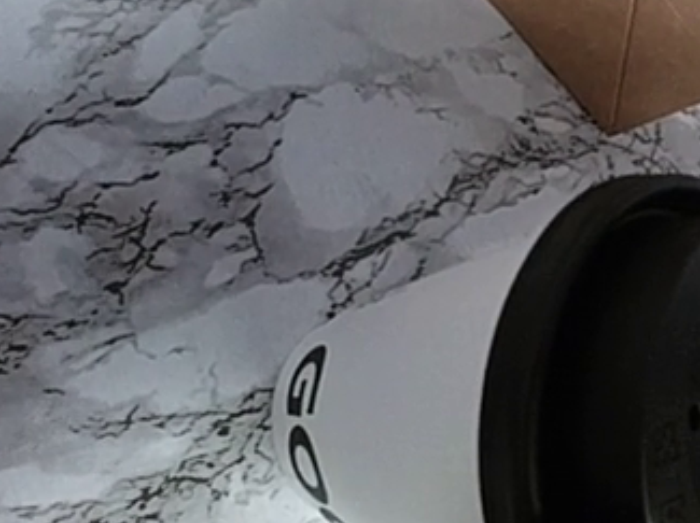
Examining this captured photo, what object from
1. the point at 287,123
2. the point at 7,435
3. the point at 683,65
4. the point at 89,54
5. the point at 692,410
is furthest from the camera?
the point at 683,65

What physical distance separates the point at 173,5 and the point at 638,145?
199mm

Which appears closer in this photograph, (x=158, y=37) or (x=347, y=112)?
(x=158, y=37)

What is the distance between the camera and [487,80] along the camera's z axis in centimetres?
24.8

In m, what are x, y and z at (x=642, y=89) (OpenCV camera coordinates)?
(0.108, -0.064, 0.249)

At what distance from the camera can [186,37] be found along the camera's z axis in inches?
7.57

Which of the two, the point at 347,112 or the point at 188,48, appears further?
the point at 347,112

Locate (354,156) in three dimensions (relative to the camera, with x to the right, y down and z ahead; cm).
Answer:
(0.1, -3.1, 21.5)

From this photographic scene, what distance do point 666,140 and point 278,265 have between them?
19.7cm

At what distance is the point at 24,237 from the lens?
0.541ft

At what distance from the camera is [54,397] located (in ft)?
0.54

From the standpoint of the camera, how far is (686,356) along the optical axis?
93 millimetres

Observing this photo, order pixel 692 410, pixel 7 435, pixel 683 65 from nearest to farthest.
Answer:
pixel 692 410, pixel 7 435, pixel 683 65

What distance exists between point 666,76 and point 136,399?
0.675 feet

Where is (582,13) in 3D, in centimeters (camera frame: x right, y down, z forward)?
(8.1, -8.8, 23.7)

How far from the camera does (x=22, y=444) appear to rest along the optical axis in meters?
0.16

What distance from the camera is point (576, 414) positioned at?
3.74 inches

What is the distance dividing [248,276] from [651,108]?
0.17 metres

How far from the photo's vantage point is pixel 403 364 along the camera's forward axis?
0.408 ft

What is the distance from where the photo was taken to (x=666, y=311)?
91mm

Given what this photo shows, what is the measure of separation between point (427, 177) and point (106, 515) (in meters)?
0.14

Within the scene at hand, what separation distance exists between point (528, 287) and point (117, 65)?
131 millimetres

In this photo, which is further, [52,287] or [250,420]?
[250,420]
